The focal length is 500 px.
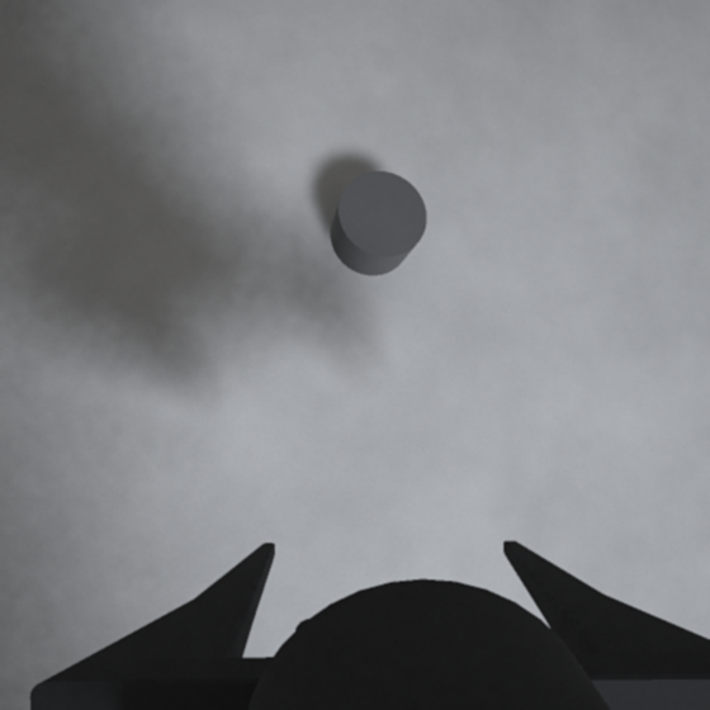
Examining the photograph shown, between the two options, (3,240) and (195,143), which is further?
(195,143)

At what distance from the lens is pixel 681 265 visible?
0.270 meters

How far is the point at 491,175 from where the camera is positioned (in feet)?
0.841

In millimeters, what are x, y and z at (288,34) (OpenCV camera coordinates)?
(-33, -158, 247)

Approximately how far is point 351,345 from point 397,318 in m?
0.026

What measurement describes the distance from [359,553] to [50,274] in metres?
0.176

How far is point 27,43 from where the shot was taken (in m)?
0.223

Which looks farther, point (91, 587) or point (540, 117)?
point (540, 117)

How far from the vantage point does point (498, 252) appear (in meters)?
0.250

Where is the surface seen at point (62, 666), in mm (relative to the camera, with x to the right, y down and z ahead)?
(-111, 118, 189)

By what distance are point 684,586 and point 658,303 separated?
0.461 feet

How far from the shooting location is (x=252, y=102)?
0.782ft

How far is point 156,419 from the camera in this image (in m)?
0.209

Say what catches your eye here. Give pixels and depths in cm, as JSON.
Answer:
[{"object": "cylinder", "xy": [377, 222], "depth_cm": 21.3}]

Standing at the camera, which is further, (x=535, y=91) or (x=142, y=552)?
(x=535, y=91)

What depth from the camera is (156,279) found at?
21.7 cm

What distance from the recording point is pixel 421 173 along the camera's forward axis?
249 millimetres

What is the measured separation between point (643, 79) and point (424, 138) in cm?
14.1
